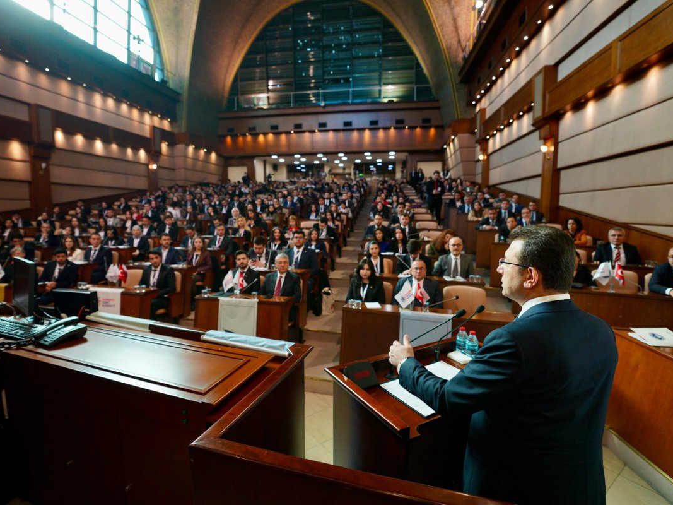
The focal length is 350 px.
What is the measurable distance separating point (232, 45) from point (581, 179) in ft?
66.7

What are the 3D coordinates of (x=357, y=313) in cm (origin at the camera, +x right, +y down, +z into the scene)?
(19, 57, 331)

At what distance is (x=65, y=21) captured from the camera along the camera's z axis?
37.2ft

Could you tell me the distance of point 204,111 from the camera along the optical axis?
19.0 meters

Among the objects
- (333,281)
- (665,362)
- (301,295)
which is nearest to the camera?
(665,362)

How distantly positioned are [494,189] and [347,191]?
17.2 feet

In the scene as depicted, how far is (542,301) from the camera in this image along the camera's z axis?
3.48 feet

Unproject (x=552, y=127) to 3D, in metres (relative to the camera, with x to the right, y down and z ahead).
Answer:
(4.60, -2.67, 7.77)

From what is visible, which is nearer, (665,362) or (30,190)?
(665,362)

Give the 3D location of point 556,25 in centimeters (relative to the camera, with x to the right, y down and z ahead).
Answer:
(460, -476, 765)

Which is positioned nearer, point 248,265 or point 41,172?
point 248,265

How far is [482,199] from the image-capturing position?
10.2 m

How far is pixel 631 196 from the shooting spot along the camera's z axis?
5.53 m

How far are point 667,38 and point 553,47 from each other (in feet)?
12.4

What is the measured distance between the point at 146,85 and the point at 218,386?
17.7m

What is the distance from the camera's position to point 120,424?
1383 mm

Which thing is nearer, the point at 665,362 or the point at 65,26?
the point at 665,362

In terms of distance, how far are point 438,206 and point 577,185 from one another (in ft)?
12.4

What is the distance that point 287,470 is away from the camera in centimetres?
87

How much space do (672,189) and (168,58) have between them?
19530 mm

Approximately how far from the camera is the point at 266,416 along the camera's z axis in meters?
1.28

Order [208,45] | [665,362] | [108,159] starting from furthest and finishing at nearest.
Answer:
[208,45] → [108,159] → [665,362]

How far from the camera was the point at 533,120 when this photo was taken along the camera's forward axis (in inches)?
323
